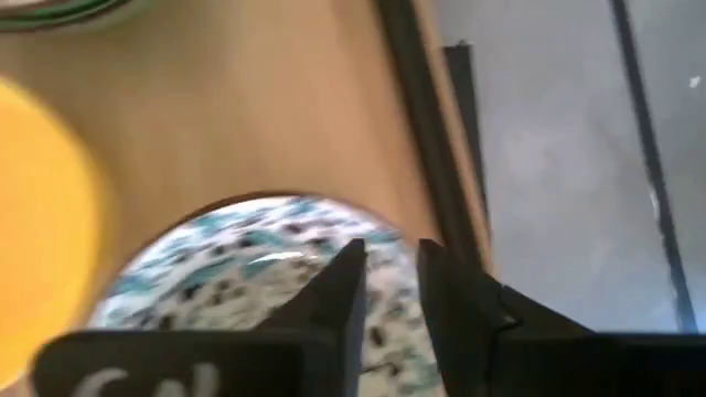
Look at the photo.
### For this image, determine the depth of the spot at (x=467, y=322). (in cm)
Looking through the camera, the spot at (x=467, y=322) is about 6.9 cm away.

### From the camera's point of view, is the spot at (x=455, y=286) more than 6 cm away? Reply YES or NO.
YES

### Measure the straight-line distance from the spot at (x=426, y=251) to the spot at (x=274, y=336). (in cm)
Measured in 3D, the distance from the spot at (x=426, y=251) to the spot at (x=274, y=336) is 6.6 cm.

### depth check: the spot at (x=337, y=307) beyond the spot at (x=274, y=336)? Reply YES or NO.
YES

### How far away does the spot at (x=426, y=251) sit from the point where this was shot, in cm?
The spot at (x=426, y=251) appears at a camera distance of 9.3 cm.

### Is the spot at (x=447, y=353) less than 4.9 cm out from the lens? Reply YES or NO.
NO

